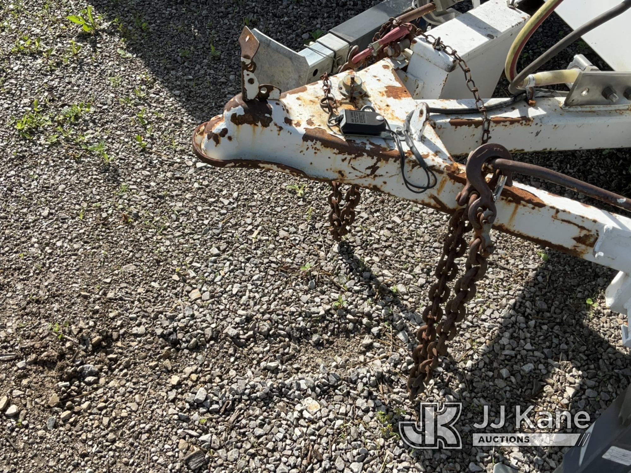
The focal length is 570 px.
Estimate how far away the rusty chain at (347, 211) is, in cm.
324.4
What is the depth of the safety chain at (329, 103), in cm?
218.6
